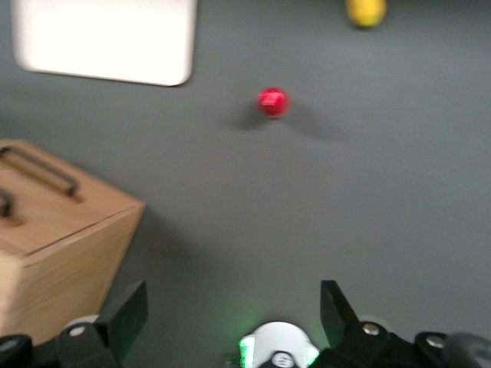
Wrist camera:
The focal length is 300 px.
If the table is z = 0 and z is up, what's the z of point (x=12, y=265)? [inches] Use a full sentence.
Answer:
Relative to the table, the height of point (x=12, y=265) is 12.8 in.
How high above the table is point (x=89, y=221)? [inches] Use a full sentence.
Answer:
Point (x=89, y=221) is 7.0 in above the table.
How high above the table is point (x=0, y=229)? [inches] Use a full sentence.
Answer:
Measured up from the table, point (x=0, y=229) is at 11.8 in.
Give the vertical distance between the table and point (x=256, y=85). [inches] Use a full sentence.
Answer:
Measured up from the table, point (x=256, y=85) is at 0.0 in.
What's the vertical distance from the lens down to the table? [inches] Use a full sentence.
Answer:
The lens's height over the table is 25.4 in.
